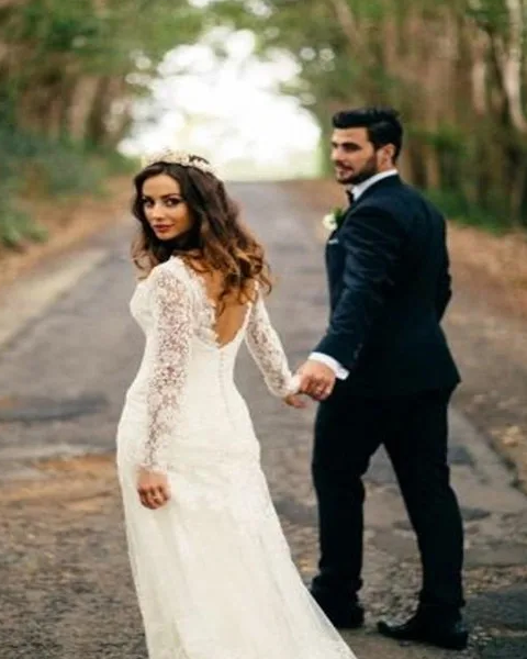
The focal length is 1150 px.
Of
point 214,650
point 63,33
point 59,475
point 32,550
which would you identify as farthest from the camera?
point 63,33

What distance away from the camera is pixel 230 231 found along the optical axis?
3.87 meters

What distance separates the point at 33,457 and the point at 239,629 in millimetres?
4158

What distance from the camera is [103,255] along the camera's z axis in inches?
823

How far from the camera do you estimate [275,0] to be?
1674 inches

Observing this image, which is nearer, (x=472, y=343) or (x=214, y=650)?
(x=214, y=650)

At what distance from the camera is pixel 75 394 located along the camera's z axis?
31.5 feet

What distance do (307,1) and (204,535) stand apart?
4005cm

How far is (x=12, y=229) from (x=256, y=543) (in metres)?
18.2

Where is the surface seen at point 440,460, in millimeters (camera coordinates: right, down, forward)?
(752, 556, 4919)

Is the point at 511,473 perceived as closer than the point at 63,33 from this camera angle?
Yes

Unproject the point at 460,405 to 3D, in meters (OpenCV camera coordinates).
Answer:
(1.60, 0.62, 9.39)

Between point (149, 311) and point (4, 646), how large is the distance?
1798mm

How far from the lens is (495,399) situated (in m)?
9.60

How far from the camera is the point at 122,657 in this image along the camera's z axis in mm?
4663

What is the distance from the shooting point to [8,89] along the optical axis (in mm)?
30470

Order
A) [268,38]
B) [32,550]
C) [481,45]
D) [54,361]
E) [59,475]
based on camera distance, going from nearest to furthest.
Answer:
[32,550], [59,475], [54,361], [481,45], [268,38]

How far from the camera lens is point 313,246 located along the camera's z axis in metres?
22.3

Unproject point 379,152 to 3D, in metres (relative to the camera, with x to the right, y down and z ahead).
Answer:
(0.47, -0.72, 4.69)

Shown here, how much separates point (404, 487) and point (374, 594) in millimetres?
708

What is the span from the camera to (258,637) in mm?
3781

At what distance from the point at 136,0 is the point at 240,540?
90.3ft

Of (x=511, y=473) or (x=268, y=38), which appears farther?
(x=268, y=38)
